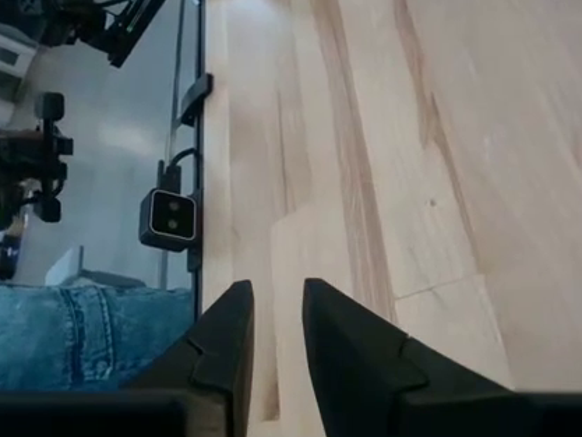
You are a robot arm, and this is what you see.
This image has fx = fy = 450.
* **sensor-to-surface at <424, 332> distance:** 22.4 centimetres
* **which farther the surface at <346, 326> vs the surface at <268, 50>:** the surface at <268, 50>
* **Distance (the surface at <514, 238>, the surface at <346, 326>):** 15.2 centimetres
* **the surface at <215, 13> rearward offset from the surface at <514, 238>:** 30.8 centimetres
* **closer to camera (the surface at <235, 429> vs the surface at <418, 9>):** the surface at <235, 429>
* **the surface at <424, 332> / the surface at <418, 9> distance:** 18.9 centimetres
